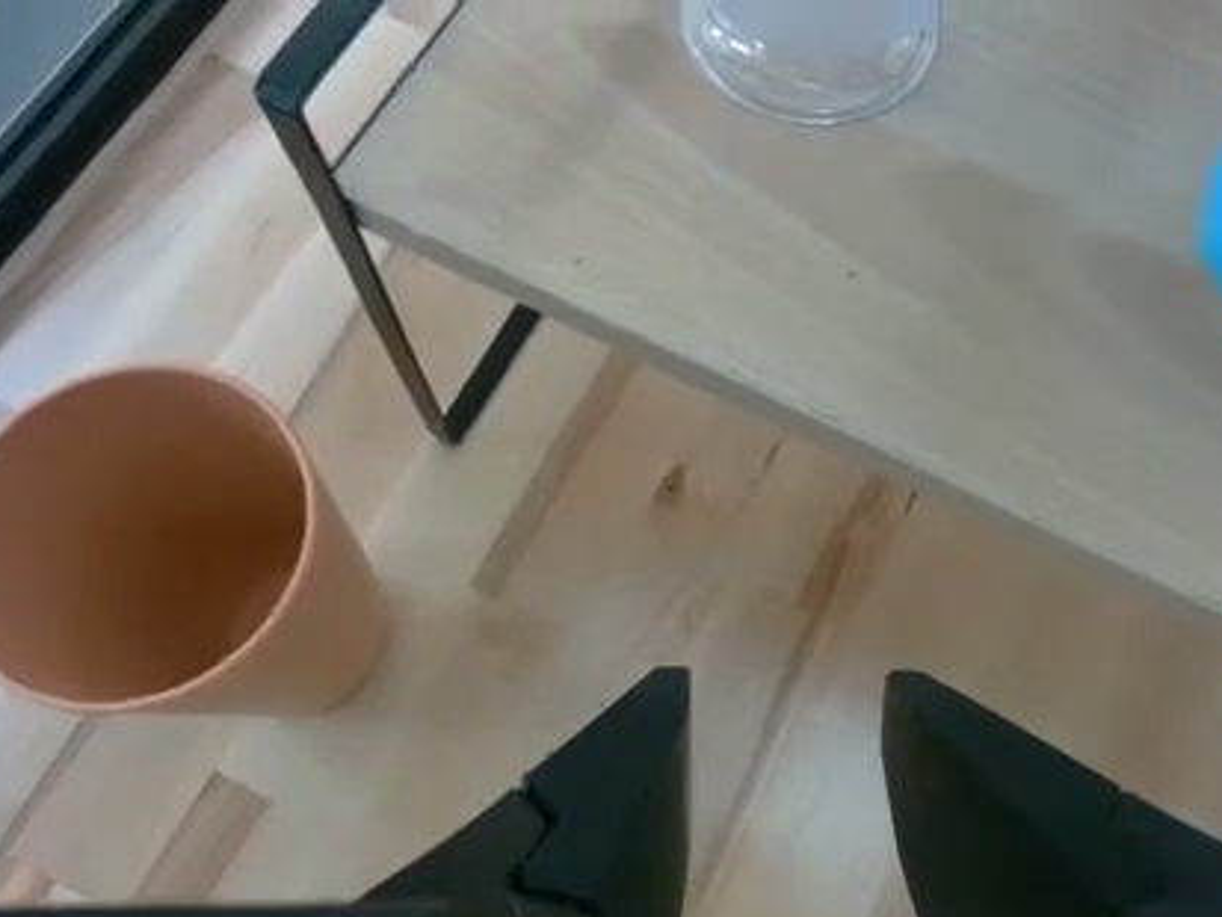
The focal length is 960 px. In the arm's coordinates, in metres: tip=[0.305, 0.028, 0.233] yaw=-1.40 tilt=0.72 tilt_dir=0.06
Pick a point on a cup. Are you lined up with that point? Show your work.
Cup: pixel (149, 548)
Going straight down, the gripper lands at: (676, 843)
Offset right in the picture ~ -0.164 m
Offset up in the picture ~ 0.081 m
Picture right, in the arm's axes = (cos(yaw), sin(yaw)) = (cos(-1.40), sin(-1.40)) = (0.170, -0.985)
Picture up, in the arm's axes = (-sin(yaw), cos(yaw)) = (0.985, 0.170)
Move = offset right * picture right + offset up * picture up = -0.164 * (0.170, -0.985) + 0.081 * (0.985, 0.170) = (0.052, 0.175) m
Target = tip + move = (0.305, 0.028) + (0.052, 0.175) = (0.357, 0.203) m
Distance to move = sqrt(0.052**2 + 0.175**2) = 0.183 m
Lined up (within 0.02 m)? 0.183 >= 0.02, so no
